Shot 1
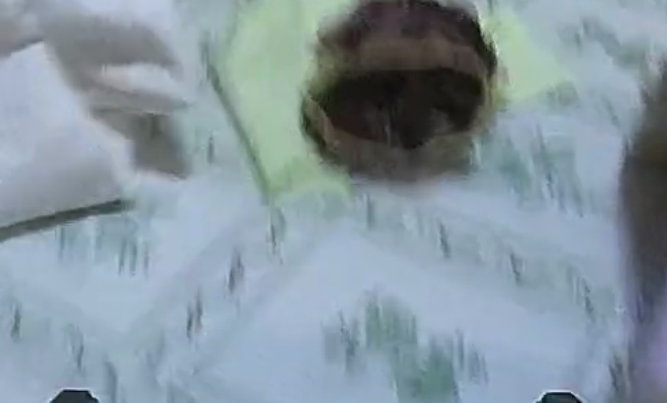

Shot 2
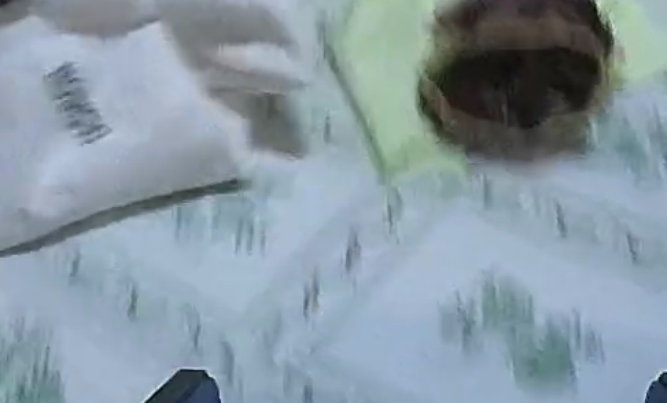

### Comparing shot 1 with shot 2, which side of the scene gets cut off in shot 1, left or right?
Left

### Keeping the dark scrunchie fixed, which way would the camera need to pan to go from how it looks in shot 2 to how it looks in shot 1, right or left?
Right

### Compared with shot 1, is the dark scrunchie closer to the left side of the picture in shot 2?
No

